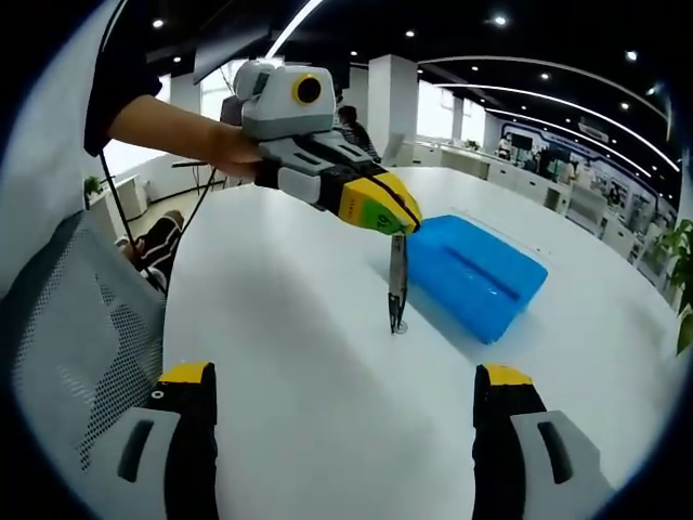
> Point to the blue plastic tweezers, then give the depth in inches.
Not in the image
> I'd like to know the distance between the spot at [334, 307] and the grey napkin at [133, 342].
Not found
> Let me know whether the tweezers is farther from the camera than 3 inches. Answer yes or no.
Yes
